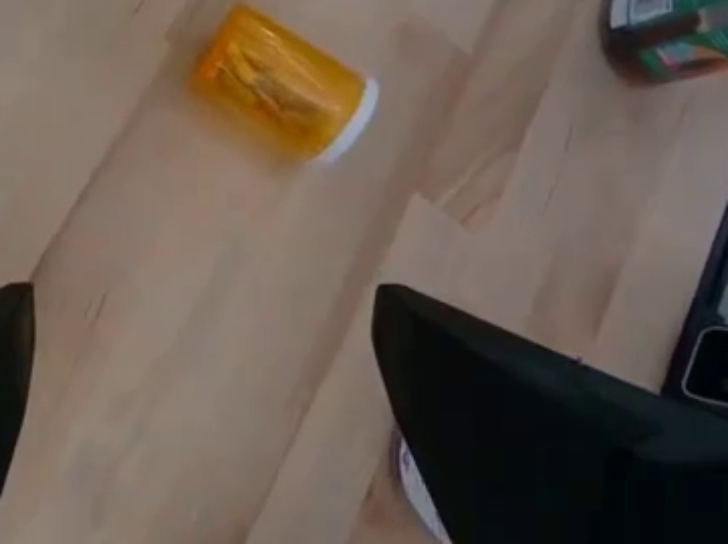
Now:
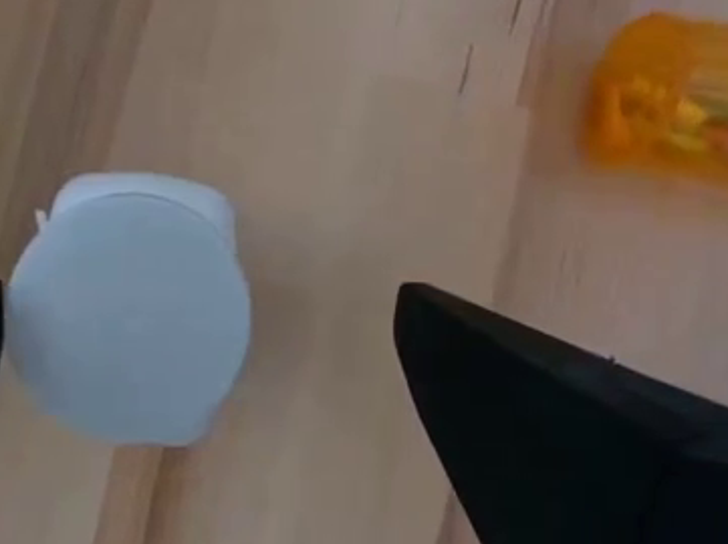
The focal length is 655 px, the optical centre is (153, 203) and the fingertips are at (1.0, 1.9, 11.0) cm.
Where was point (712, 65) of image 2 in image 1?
[264, 43]
